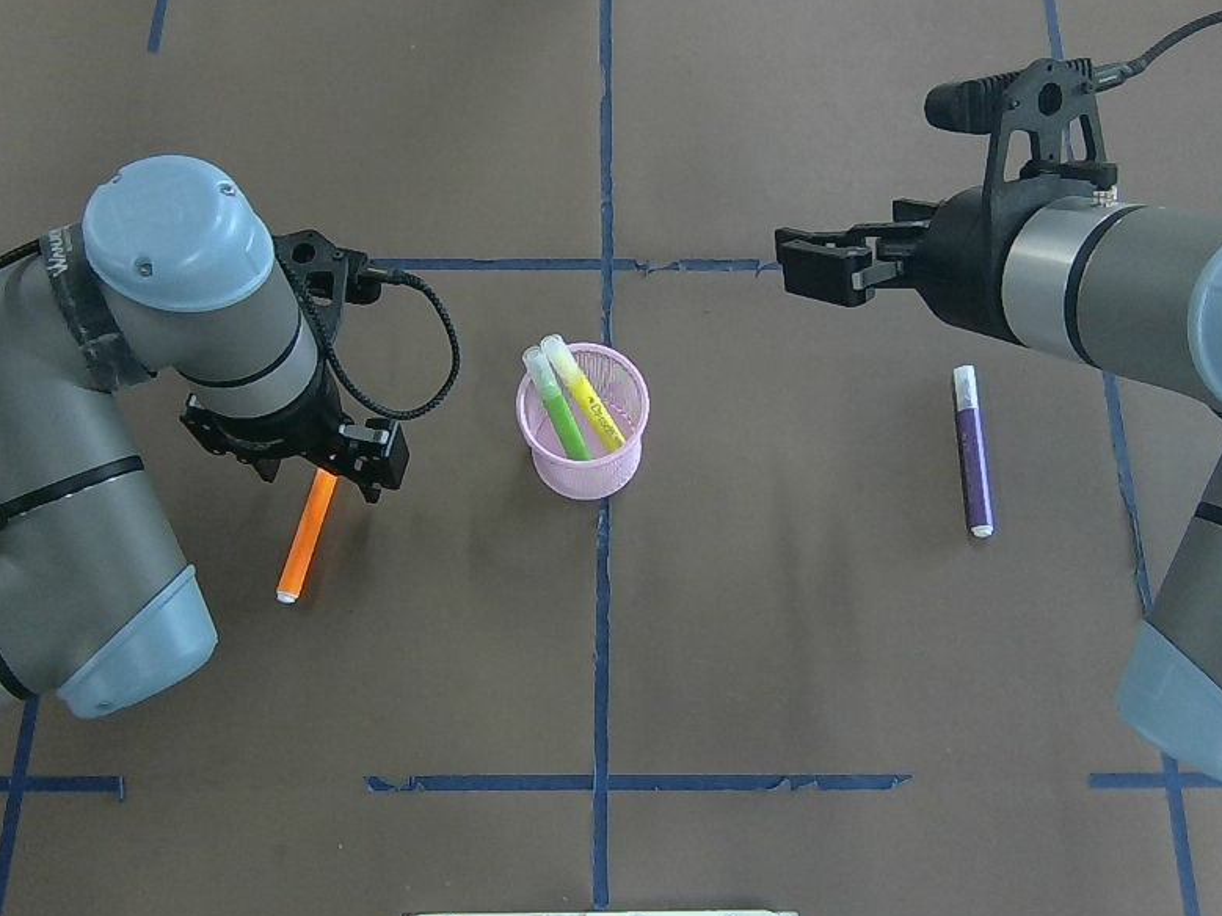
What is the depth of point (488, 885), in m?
0.73
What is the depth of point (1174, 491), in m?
0.83
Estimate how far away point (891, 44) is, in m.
0.98
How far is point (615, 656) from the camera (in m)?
0.79
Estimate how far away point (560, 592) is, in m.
0.80
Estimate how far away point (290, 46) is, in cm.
97.2
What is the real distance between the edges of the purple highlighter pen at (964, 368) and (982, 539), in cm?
13.5
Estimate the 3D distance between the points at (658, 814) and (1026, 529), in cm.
34.3
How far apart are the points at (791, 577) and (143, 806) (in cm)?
47.7
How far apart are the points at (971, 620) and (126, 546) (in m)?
0.57
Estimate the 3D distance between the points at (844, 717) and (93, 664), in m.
0.49
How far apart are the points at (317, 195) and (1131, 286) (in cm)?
67.8
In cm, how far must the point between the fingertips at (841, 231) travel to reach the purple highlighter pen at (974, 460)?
25.1
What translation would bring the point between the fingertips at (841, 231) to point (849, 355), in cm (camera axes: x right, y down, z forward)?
4.3, 7.0, 19.0
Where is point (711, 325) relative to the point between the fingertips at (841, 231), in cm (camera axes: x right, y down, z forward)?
-6.6, 4.5, 20.6
